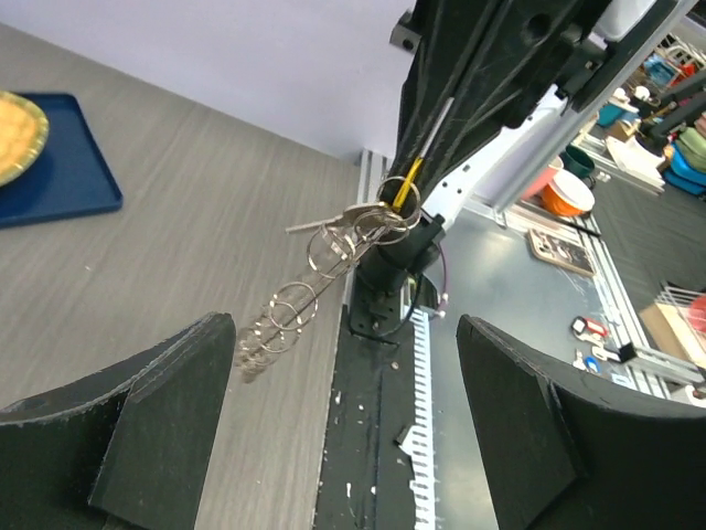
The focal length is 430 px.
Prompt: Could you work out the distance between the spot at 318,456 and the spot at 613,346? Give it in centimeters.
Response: Just about 57.7cm.

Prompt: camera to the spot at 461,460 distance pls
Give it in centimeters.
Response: About 49.3cm.

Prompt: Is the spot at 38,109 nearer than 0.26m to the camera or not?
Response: No.

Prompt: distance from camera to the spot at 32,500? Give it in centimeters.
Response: The camera is 5.8cm from the spot at 32,500.

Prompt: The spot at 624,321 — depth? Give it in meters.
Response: 0.804m, roughly.

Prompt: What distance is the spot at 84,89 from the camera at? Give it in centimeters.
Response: The depth is 62.7cm.

